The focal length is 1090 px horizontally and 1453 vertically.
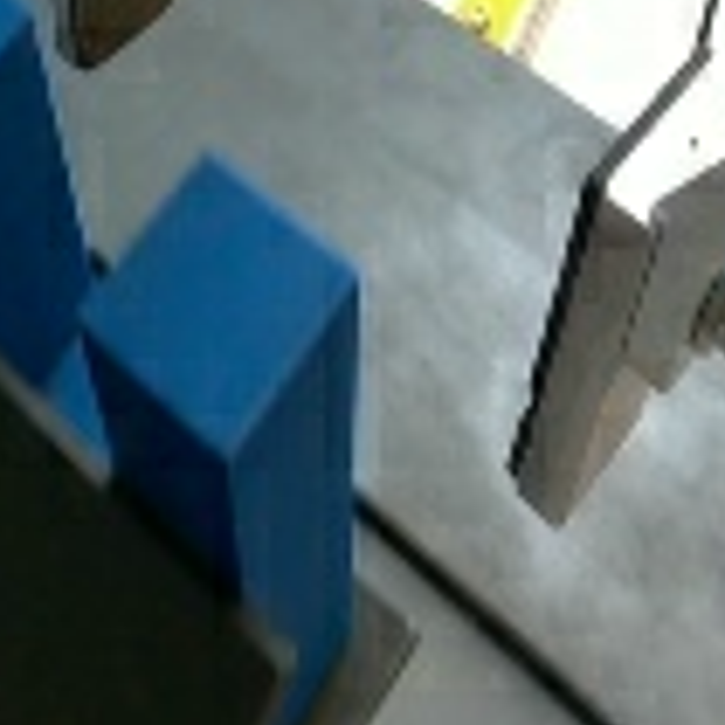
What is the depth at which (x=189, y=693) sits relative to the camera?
17.0 cm

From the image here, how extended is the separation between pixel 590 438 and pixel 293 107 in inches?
15.59

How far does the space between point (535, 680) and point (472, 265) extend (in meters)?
0.14

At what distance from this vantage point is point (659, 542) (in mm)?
409

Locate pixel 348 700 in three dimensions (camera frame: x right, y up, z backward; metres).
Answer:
(-0.003, -0.055, -0.235)

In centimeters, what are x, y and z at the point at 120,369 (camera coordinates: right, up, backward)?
(-3.5, -0.1, -15.3)

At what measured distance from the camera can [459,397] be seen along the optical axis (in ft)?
1.42

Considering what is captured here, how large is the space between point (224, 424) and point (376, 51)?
0.39 meters

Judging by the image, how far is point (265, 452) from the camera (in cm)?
15.5

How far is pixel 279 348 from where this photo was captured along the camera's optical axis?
0.501ft

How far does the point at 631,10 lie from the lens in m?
0.62

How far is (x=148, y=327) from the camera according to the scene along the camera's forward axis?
0.15 metres

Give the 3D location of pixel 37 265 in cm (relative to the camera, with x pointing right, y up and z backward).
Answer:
(-6.4, 1.4, -21.0)

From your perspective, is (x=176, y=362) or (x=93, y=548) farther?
(x=93, y=548)

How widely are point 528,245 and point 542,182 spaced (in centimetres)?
2.9

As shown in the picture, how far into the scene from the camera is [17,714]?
0.18 meters

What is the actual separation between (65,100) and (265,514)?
0.37m

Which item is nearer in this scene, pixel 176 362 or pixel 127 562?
pixel 176 362

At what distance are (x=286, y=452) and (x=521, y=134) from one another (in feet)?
1.18

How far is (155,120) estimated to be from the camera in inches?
19.36
